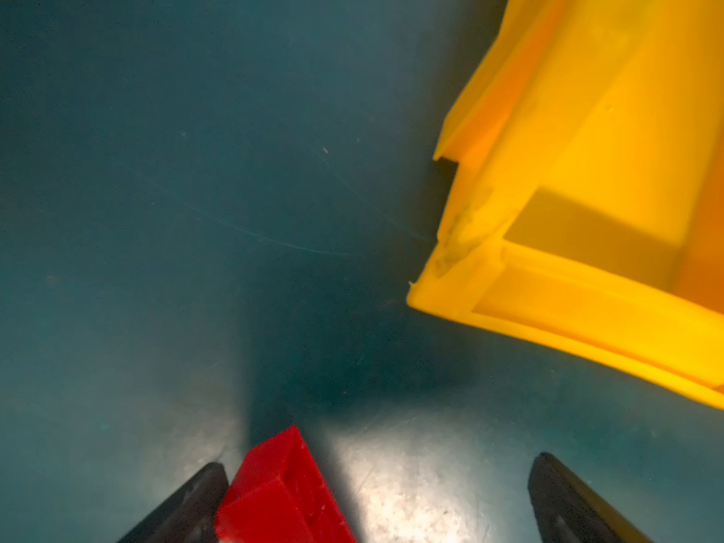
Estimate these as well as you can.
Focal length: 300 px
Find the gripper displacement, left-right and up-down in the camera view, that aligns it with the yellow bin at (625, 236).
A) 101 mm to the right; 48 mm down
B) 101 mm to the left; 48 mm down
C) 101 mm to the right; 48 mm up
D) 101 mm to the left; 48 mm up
C
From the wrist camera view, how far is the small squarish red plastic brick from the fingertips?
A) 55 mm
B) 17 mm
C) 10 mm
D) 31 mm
D
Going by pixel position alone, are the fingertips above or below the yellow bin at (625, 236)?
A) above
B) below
B
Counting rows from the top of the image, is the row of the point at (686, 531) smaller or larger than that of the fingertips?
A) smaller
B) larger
B
